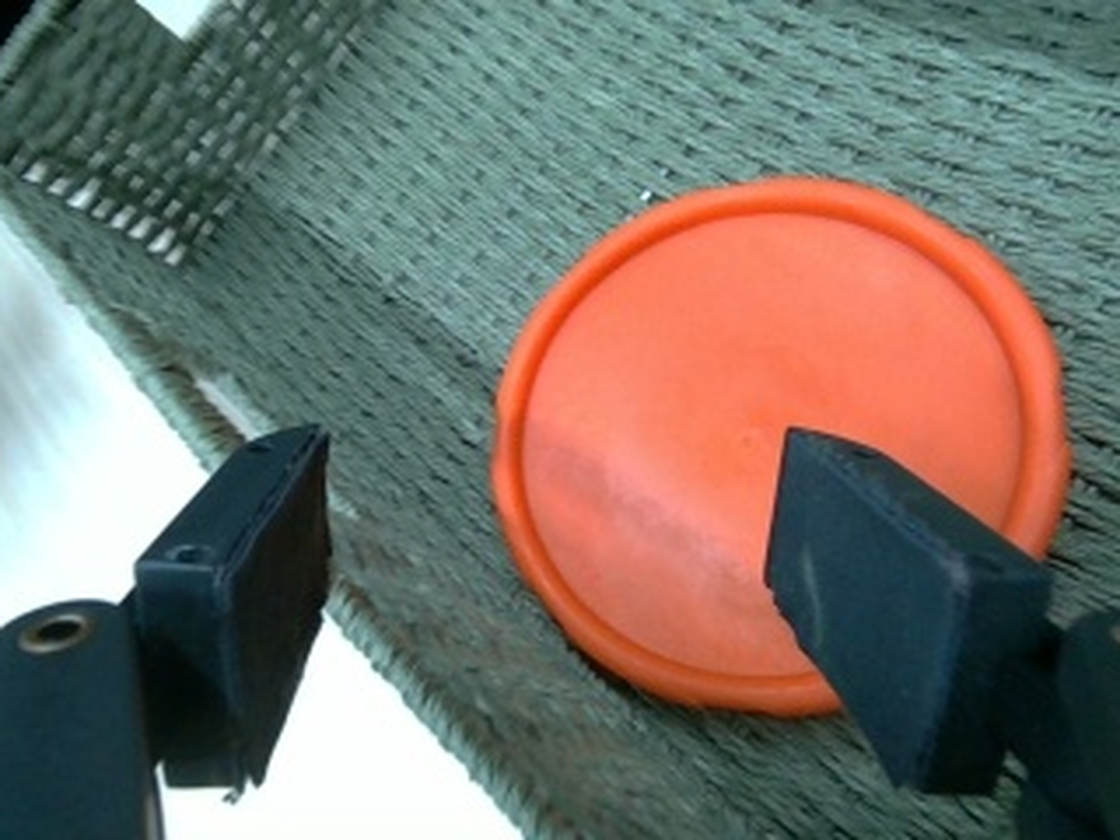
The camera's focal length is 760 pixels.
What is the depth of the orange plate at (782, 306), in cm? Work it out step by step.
Actual span ≈ 14.8 cm
Edges: (546, 605), (997, 262)
Apparent span = sqrt((997 - 546)^2 + (605 - 262)^2) = 567 px
Distance from the camera = focal length * actual span / apparent span = 760 * 14.8 / 567 = 19.8 cm
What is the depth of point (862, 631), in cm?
8.2
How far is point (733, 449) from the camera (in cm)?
21.5
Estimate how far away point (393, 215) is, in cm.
32.3
